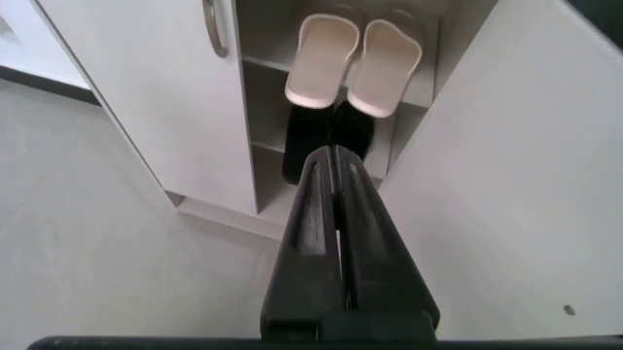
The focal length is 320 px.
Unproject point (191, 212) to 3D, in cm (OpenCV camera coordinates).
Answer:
(-40.2, 12.9, 109.4)

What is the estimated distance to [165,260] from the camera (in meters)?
1.039

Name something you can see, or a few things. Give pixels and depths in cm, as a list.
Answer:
- black slippers (295, 147): 69.1 cm
- white slippers (382, 73): 48.6 cm

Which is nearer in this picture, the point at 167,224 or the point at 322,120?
the point at 322,120

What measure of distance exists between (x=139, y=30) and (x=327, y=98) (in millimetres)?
277

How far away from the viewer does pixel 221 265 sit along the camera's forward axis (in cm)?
104.6

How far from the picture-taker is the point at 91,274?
1.012m

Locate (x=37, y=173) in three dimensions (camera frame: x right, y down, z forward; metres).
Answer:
(-0.918, -0.005, 1.074)

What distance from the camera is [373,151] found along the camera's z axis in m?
0.679

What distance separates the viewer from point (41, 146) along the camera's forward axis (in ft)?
3.564

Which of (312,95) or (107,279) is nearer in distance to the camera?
(312,95)

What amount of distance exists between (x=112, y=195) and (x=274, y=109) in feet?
2.244

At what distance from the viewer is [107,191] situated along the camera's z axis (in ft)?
3.442

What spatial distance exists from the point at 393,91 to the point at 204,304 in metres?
0.871

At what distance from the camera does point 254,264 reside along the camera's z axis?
1.052 m

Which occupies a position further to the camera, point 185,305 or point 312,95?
point 185,305

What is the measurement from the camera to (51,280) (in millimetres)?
999

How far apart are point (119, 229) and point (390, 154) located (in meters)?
0.916
